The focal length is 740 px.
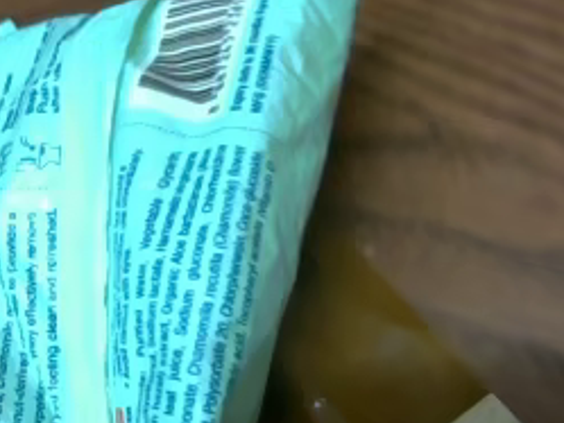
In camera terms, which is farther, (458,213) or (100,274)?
(458,213)

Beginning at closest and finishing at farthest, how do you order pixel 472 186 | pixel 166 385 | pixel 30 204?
1. pixel 166 385
2. pixel 30 204
3. pixel 472 186

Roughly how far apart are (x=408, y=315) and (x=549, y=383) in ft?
0.075

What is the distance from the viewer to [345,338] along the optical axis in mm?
123

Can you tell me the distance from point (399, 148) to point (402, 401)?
4.6 cm

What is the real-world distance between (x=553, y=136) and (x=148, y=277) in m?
0.075

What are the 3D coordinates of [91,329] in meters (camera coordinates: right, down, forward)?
(-0.027, 0.016, 0.099)

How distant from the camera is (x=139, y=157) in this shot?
0.103 meters

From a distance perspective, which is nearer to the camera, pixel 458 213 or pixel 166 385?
pixel 166 385

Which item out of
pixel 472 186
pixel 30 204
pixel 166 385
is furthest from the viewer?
pixel 472 186

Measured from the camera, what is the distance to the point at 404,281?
0.408ft

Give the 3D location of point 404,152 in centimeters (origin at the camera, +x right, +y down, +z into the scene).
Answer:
(2.2, -1.1, 13.6)

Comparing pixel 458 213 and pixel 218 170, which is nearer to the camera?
pixel 218 170

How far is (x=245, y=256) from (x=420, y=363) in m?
0.039

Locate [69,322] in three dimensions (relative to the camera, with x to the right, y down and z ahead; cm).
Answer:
(-3.0, 1.6, 10.1)

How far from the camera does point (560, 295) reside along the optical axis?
4.57 inches

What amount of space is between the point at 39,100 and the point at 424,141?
2.66 inches

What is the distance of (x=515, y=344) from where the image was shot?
115 millimetres

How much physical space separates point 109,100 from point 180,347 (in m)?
0.042

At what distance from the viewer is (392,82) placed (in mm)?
144

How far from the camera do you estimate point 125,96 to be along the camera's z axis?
4.29 inches

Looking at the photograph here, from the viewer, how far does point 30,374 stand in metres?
0.100

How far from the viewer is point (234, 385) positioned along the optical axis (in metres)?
0.089
